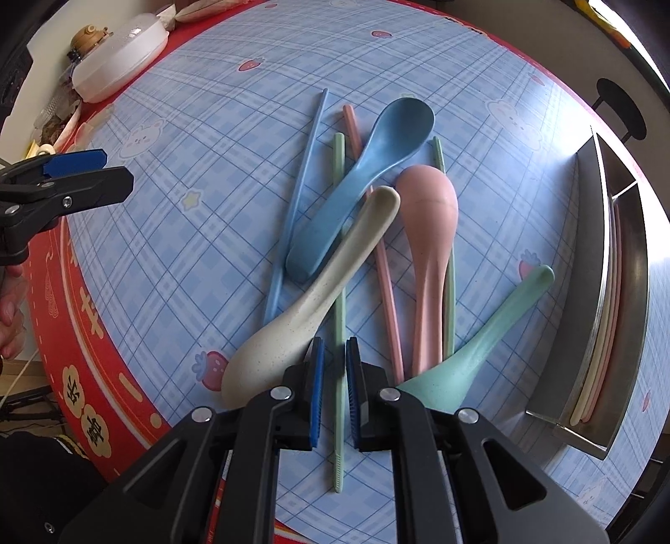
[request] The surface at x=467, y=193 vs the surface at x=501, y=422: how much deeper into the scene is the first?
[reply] Around 3.3 centimeters.
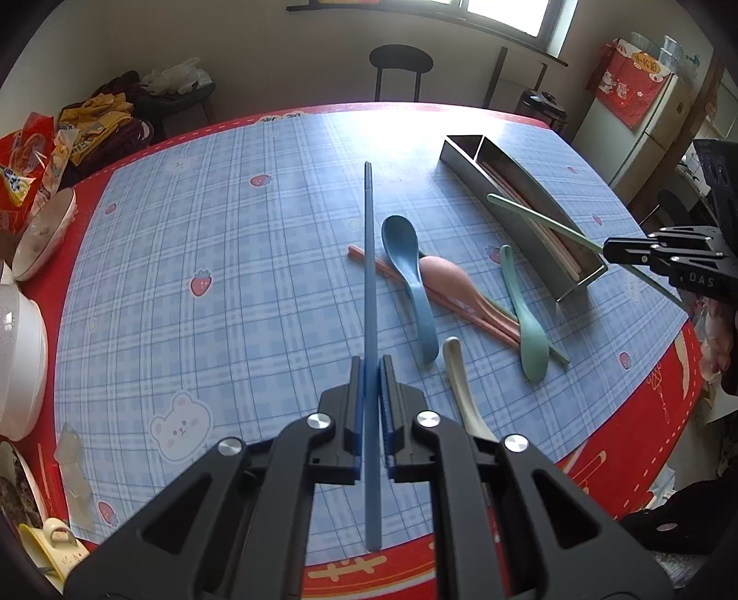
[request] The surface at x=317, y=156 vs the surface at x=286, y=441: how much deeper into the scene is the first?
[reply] Around 29.9 centimeters.
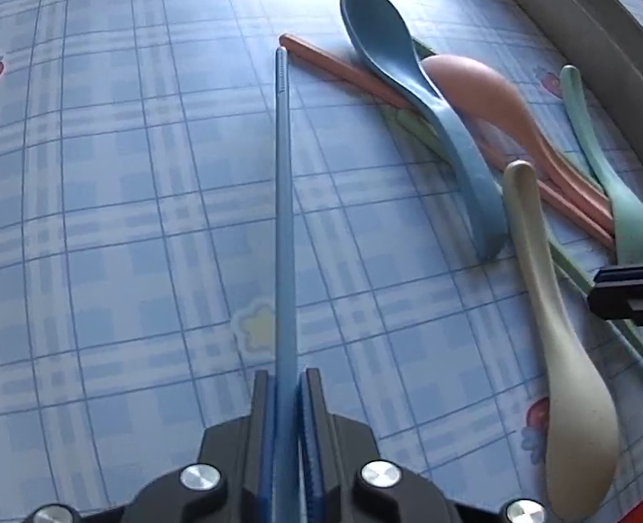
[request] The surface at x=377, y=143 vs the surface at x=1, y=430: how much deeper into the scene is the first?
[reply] Around 8.2 centimeters.
